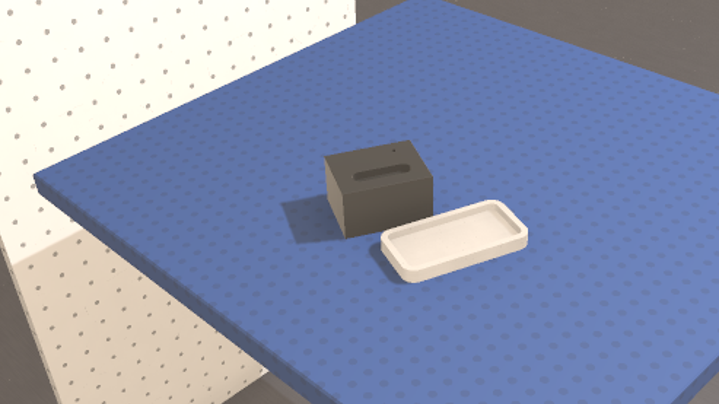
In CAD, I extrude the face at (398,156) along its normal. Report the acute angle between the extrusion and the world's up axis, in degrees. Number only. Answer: 1
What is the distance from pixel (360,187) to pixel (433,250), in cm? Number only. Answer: 9.4
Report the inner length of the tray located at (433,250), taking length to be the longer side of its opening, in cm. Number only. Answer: 12.2
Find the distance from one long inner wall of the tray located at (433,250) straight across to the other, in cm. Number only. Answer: 5.7
